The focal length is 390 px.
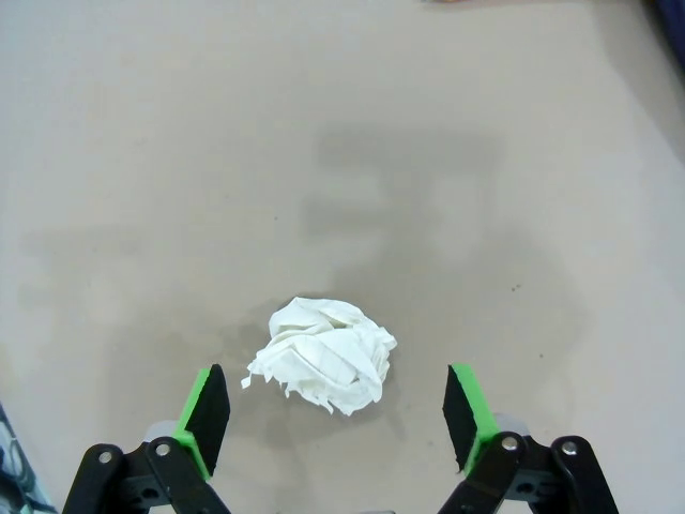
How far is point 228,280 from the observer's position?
174 millimetres

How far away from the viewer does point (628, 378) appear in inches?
6.36

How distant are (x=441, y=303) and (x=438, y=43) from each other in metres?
0.117

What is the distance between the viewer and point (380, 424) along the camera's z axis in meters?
0.177

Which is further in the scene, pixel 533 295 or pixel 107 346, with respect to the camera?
pixel 107 346

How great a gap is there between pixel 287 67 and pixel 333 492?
0.213 m

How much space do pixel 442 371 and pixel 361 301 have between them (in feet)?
0.164

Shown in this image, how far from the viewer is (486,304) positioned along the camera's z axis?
16.4 centimetres

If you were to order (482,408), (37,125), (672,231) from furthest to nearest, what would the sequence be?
(37,125) > (672,231) > (482,408)

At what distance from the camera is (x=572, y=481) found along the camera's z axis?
0.071 m

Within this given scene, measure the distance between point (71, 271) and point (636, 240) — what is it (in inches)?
11.82

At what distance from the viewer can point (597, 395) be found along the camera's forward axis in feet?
0.540

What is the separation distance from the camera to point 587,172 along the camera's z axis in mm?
151

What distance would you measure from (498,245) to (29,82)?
29.2cm

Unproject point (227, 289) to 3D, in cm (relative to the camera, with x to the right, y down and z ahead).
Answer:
(-5.4, 1.1, 17.5)

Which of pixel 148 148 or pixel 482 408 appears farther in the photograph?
pixel 148 148

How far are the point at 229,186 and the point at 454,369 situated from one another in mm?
121

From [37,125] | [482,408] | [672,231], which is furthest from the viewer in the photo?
[37,125]

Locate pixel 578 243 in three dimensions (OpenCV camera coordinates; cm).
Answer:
(10.8, -1.0, 15.6)

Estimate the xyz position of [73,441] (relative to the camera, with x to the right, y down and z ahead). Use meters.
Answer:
(-0.187, 0.121, 0.203)

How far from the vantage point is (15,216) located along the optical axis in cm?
18.4

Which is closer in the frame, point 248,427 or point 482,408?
point 482,408

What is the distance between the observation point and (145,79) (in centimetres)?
16.4
